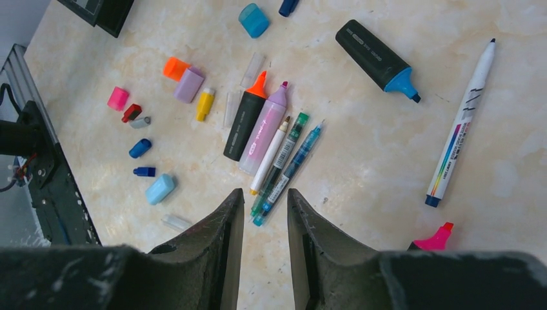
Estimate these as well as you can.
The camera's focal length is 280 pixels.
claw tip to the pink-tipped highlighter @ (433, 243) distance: 14 cm
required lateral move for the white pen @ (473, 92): right
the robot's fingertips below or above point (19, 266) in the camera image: above
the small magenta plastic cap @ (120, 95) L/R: left
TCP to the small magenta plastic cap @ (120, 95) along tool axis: 26 cm
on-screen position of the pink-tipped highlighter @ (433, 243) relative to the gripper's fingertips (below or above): below
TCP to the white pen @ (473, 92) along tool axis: 9 cm
